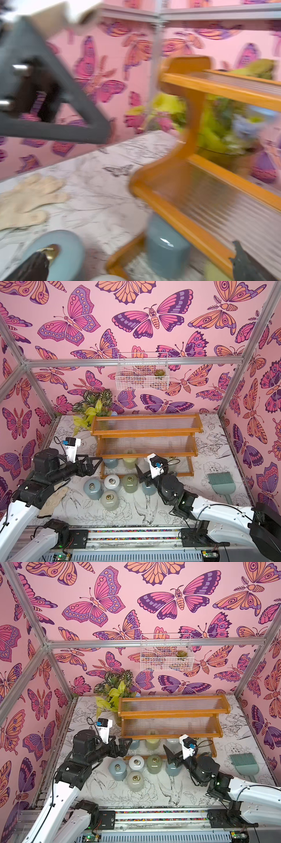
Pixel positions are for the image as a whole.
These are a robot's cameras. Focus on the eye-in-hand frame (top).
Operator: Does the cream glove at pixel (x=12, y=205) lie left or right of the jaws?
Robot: Left, that's it.
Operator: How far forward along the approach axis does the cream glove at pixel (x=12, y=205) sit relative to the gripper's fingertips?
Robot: Approximately 27.0 centimeters.
